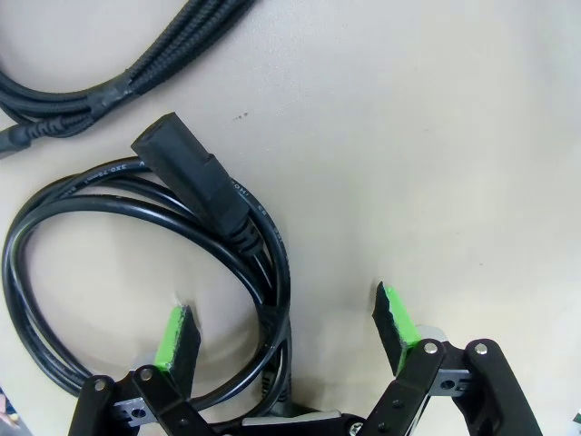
Distance from camera: which is greater, point (311, 133) or point (75, 326)?
point (75, 326)
Which would the camera see as farther away: point (335, 66) or point (384, 288)?
point (384, 288)
Work out how far point (358, 38) is from the camera's viewpoint. Roughly is fine.
12cm
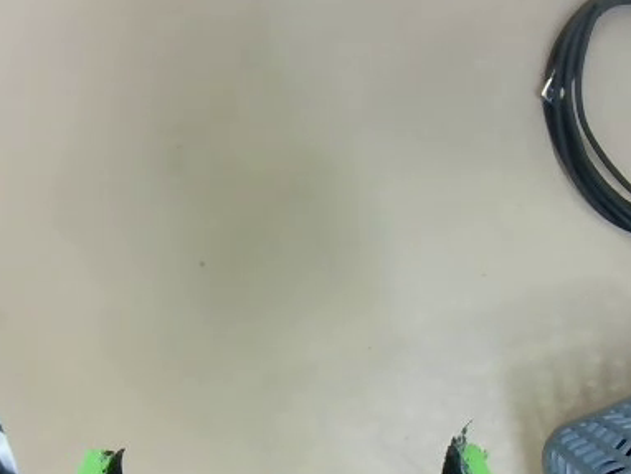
Work out how far point (476, 228) is from the camera's viewpoint. Roughly is fine.
32cm
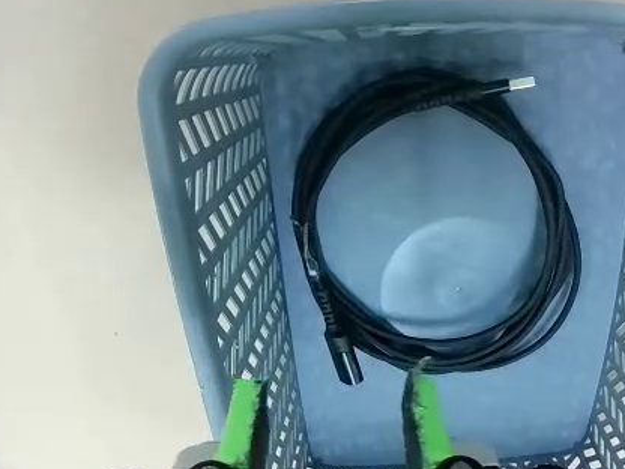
Work out how far point (452, 130) is from the camera's viewpoint. Roughly is fine.
27cm
